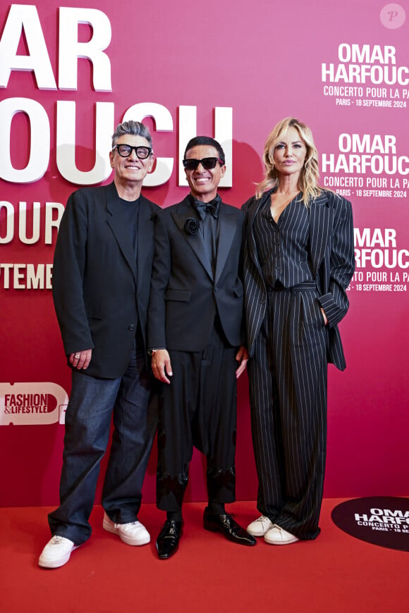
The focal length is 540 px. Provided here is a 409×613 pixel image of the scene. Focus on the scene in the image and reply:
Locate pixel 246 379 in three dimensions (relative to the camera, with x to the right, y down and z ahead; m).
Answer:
(0.26, 0.45, 3.35)

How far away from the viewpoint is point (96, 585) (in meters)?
2.27

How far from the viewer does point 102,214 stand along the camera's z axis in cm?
263

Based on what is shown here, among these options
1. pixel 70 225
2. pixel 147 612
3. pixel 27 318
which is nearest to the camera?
pixel 147 612

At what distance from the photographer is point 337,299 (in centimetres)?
272

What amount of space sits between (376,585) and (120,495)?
1.25 m

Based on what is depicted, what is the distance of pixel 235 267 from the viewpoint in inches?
107

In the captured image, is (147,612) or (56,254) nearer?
(147,612)

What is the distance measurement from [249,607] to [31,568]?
997mm

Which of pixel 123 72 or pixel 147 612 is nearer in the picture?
pixel 147 612

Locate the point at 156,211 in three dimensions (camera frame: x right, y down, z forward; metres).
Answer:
(-0.25, -0.49, 2.80)

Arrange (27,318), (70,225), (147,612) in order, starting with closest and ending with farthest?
(147,612), (70,225), (27,318)

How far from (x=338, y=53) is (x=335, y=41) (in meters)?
0.07

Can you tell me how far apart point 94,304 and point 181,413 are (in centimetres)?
68

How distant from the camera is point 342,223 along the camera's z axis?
277 centimetres

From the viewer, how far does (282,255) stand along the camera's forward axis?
2.68m

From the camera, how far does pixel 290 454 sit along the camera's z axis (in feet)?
8.80

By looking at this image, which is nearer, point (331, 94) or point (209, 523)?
point (209, 523)

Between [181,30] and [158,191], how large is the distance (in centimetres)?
97

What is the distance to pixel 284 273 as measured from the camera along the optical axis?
2.66 meters

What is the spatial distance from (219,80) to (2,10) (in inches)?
52.0

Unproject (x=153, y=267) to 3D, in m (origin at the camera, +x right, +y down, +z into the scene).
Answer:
(-0.25, -0.19, 2.69)

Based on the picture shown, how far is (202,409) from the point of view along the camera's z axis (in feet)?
8.69
